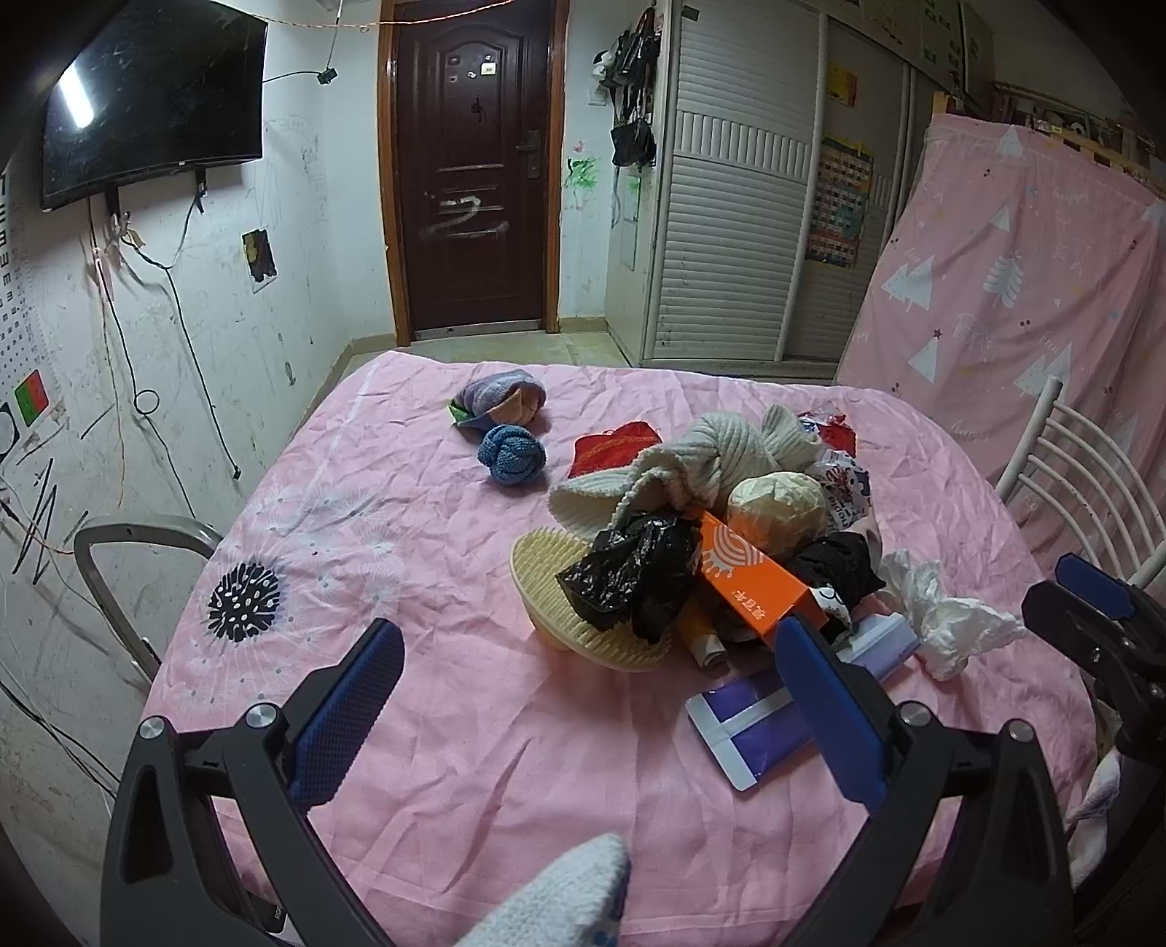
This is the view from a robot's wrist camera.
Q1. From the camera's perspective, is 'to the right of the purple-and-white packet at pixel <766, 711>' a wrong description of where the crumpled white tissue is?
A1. No

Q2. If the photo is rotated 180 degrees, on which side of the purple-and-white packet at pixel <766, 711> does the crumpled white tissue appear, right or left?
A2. Left

